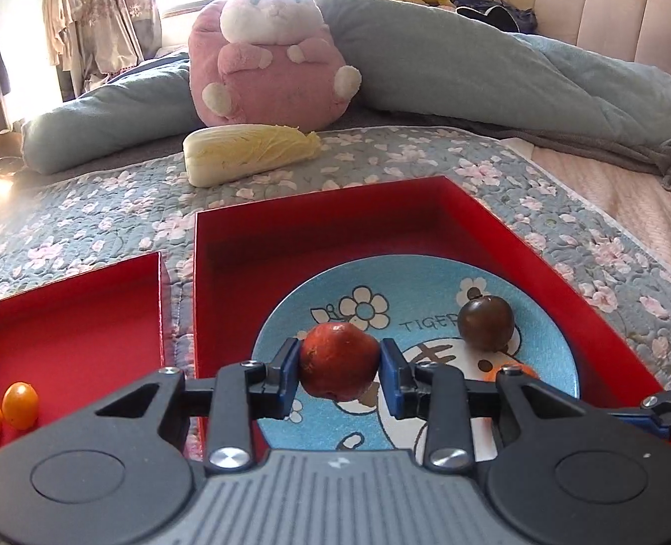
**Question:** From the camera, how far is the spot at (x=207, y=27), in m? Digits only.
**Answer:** 0.581

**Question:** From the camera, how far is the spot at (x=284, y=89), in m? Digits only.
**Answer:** 0.588

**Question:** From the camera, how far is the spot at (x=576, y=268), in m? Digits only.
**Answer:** 0.313

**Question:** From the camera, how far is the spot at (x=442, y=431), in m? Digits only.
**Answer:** 0.070

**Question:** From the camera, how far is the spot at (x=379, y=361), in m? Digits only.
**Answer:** 0.139

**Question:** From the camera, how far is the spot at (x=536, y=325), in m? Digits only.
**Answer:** 0.237

